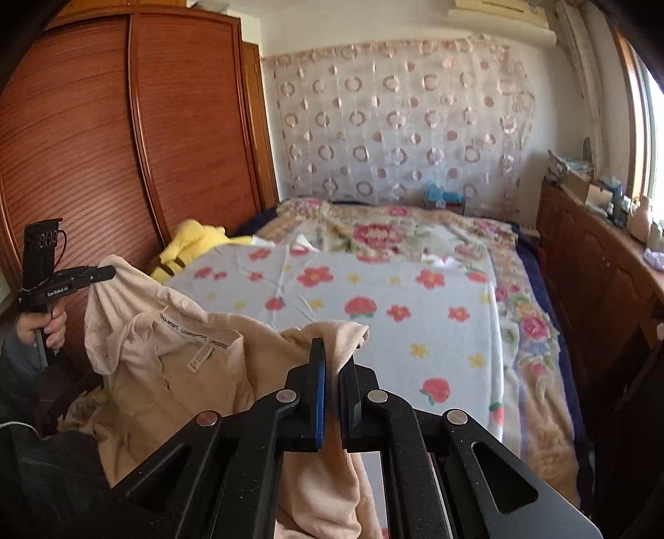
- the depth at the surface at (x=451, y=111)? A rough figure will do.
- Approx. 143 centimeters
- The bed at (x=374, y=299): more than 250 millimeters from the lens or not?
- Yep
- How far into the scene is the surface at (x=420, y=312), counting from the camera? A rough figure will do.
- Approx. 36 centimeters
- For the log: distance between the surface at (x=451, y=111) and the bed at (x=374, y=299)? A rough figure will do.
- Approx. 185 centimeters
